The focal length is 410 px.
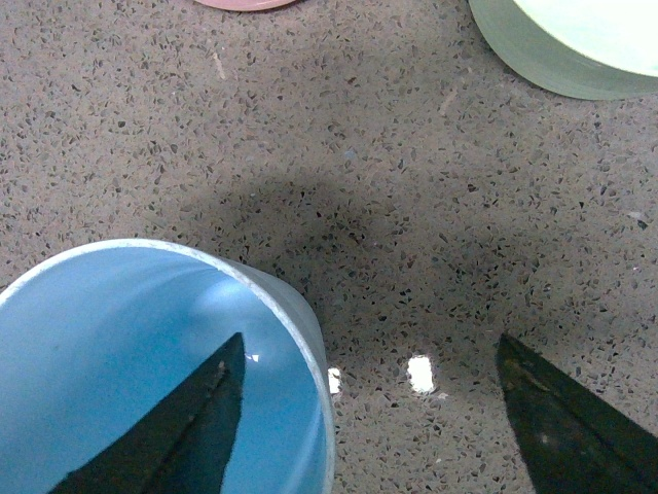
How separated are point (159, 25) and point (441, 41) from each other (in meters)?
0.11

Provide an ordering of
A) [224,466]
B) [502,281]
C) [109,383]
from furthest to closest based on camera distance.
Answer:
[502,281]
[109,383]
[224,466]

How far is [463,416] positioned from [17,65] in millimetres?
222

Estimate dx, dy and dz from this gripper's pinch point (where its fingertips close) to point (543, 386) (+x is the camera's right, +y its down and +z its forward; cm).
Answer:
(3.4, 0.4, -2.0)

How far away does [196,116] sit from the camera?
0.16 metres

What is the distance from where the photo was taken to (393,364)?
0.15 m

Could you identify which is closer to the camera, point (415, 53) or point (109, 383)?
point (109, 383)

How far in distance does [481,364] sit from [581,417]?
8.0 cm

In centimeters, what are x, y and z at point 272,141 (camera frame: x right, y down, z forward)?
(-2.1, -4.2, 15.6)

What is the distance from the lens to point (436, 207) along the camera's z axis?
151 mm

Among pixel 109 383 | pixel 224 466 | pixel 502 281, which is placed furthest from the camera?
pixel 502 281

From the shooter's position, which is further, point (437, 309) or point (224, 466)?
point (437, 309)

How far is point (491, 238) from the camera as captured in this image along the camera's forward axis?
149 mm

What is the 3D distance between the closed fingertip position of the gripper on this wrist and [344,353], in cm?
5.4

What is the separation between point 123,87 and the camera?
0.527 ft

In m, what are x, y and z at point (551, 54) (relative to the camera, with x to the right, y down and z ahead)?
(0.064, -0.057, 0.116)

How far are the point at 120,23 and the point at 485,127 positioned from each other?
0.15 metres

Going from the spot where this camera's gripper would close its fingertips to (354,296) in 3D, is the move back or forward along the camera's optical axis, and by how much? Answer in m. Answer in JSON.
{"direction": "forward", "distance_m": 0.052}

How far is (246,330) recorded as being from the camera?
15.4cm

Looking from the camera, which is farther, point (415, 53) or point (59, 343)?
point (415, 53)

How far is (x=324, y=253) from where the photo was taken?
0.15 metres

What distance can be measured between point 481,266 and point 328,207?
0.06m

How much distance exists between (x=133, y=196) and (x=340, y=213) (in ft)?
0.27

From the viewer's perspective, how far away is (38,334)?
0.283 ft

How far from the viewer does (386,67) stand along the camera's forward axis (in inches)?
6.05

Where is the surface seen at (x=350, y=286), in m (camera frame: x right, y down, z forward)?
(0.008, 0.013, 0.153)

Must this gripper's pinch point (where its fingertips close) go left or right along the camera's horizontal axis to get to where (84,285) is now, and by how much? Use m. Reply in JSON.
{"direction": "left", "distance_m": 0.062}
